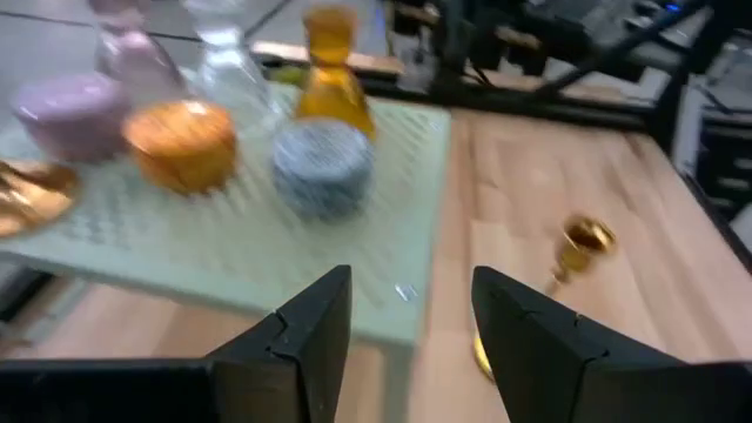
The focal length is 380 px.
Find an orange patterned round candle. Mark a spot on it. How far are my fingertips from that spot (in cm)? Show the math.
Where the fingertips would meet: at (414, 279), depth: about 11.0 cm
Orange patterned round candle: at (179, 133), depth: about 23.9 cm
Ahead = object depth - fingertip depth = 23.9 - 11.0 = 12.9 cm
Right of the fingertips: about -13.7 cm
Down from the fingertips: about -7.0 cm
Straight-line distance = sqrt(ahead^2 + right^2 + down^2) = sqrt(12.9^2 + (-13.7)^2 + (-7.0)^2) = 20.1 cm
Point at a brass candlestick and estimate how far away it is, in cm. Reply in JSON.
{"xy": [40, 186], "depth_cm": 22.6}
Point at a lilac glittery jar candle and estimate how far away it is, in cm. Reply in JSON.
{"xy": [72, 109], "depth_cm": 23.8}
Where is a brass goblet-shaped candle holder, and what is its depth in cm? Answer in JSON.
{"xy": [585, 242], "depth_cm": 24.8}
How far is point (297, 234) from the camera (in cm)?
23.7
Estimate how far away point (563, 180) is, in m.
0.55
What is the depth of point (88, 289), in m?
0.37
